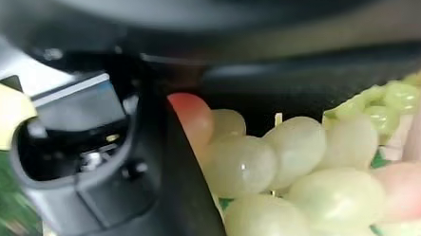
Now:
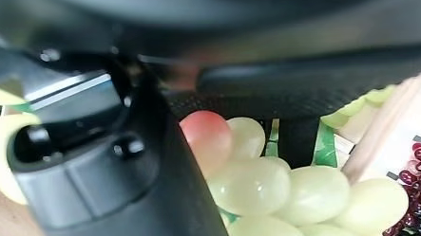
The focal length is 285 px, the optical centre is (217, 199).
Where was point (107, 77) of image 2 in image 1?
on the gripper
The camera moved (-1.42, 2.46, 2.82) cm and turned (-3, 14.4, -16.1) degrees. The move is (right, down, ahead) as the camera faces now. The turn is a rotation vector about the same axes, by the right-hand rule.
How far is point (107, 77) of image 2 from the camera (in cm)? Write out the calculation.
Match in image 1: it moves with the camera, so can't triangulate
Depth by eye: about 4.8 cm
